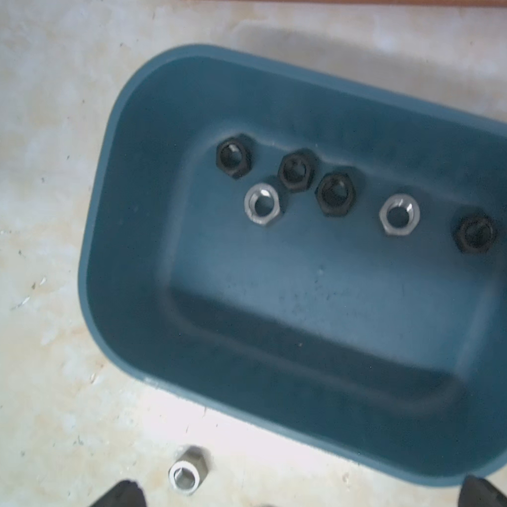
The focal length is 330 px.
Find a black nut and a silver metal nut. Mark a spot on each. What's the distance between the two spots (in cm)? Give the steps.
Black nut: pixel (232, 149), depth ≈ 22.2 cm
Silver metal nut: pixel (189, 471), depth ≈ 25.5 cm
Offset in the image plane ≈ 22.0 cm
Depth offset = 25.5 − 22.2 = 3.3 cm
Distance = √(offset in the image plane² + depth offset²) = √(22.0² + 3.3²) = 22.2 cm
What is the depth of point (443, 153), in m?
0.18
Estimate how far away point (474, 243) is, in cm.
20.9
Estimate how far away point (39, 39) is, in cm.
24.0
